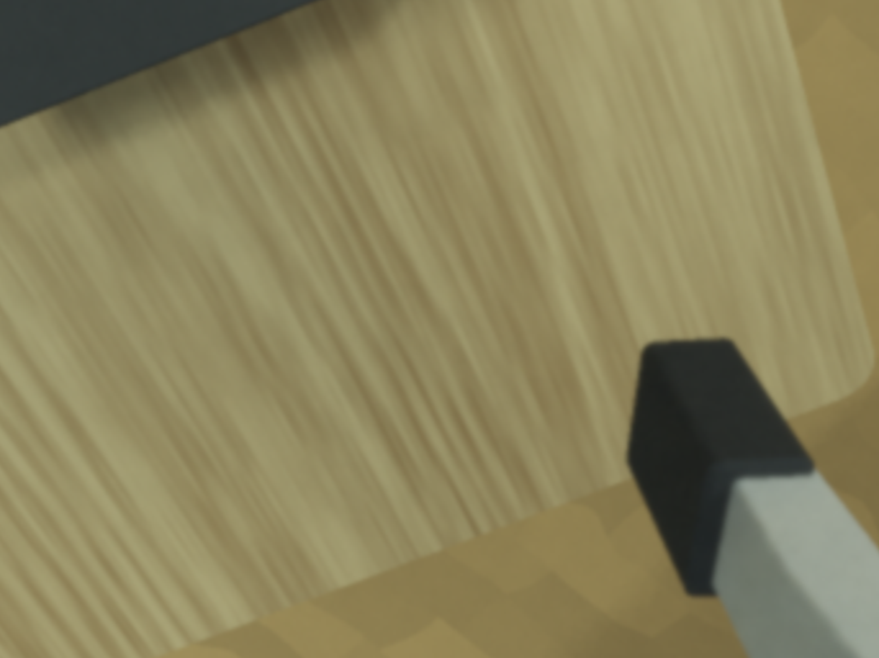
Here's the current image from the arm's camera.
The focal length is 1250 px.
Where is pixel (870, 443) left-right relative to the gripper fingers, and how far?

15.6 cm to the right

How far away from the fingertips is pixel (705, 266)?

20.1 cm

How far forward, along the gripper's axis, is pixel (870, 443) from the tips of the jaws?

15.5 cm

